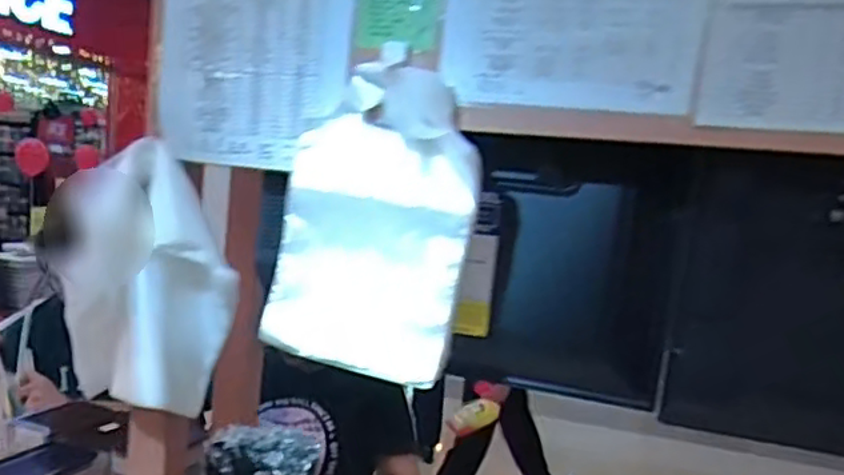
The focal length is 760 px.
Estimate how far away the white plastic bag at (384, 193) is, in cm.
71.5
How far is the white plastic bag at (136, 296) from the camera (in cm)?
82.8
